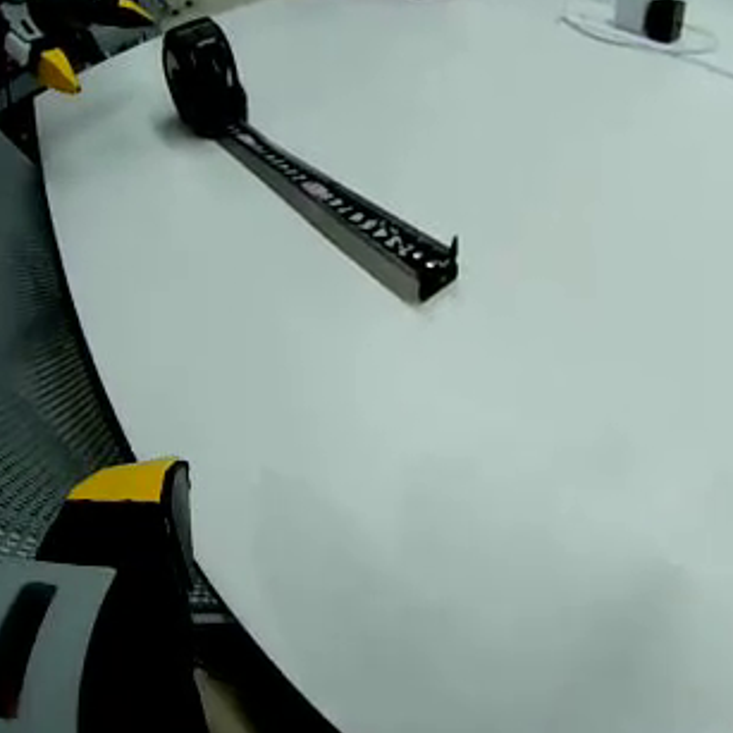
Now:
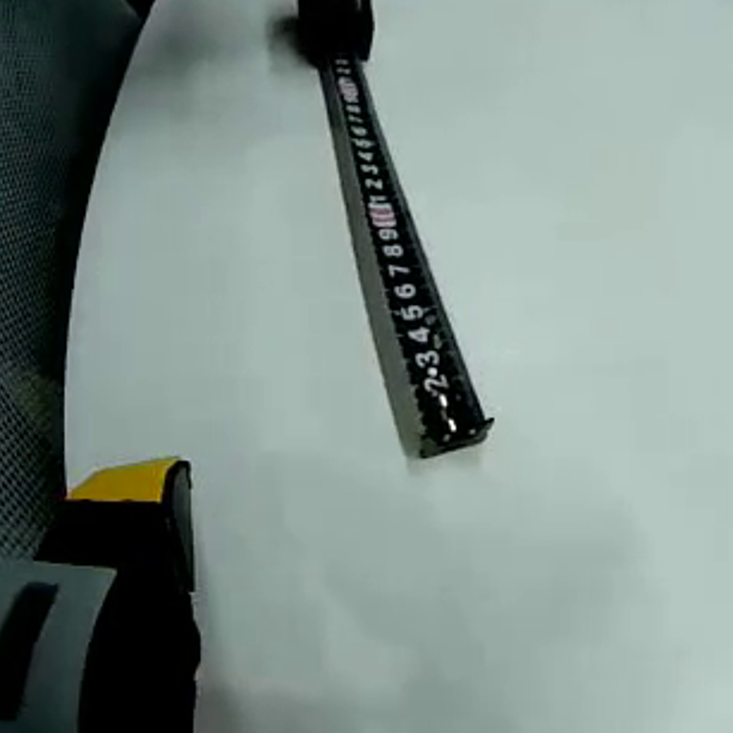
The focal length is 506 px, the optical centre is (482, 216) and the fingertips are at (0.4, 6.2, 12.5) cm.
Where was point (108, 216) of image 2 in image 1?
[85, 284]
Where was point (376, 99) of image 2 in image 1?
[275, 142]
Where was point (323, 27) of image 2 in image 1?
[207, 104]
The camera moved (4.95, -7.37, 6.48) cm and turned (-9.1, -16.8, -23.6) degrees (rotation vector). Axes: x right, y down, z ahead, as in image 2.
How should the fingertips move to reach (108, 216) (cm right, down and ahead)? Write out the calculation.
In image 1: (85, 284)
Lens distortion: noticeable, but triangulation still works here
Corrected for the turn = (85, 284) rotated by (9.1, 16.8, 23.6) degrees = (298, 87)
Shift in x = 298 - 108 = 190 px
Pixels from centre = 298 - 482 = -184 px
Depth = (focal length · move right - pixels from centre · move ahead) / shift = (506 · 4.95 - (-184) · 6.48) / 190 = (2504.7 - (-1192.32)) / 190 = 3697.02 / 190 = 19.5 cm
Right of the camera ≈ -17.9 cm
Down from the camera ≈ 0.0 cm
Offset = (right, down, depth) - fingertips = (-17.9, 0.0, 19.5) - (0.4, 6.2, 12.5) = (-18.3, -6.2, 7.0) cm
Would the fingertips close on that exact spot? no
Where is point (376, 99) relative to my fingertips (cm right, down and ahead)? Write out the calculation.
In image 1: (275, 142)
Lens distortion: too large to triangulate
Depth by eye ≈ 26.9 cm
Right of the camera ≈ -5.8 cm
Down from the camera ≈ -6.4 cm
Offset = (right, down, depth) - fingertips = (-5.8, -6.4, 26.9) - (0.4, 6.2, 12.5) = (-6.2, -12.6, 14.4) cm
Would the fingertips close on that exact spot? no
